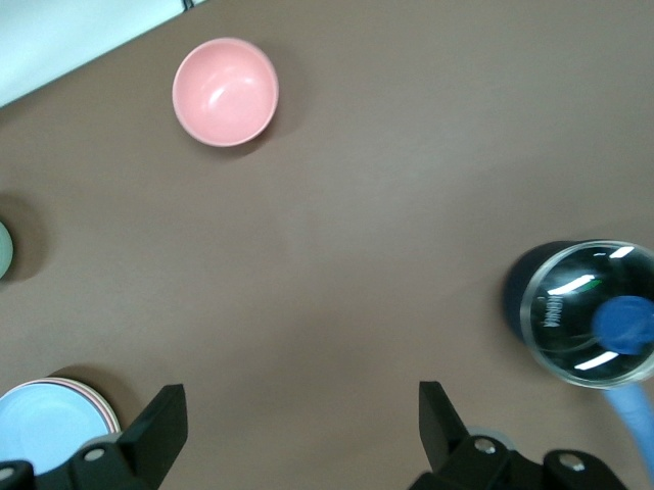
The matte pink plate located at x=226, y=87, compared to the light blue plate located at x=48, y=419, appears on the right side in the image.
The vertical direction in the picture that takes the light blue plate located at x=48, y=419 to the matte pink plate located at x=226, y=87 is up.
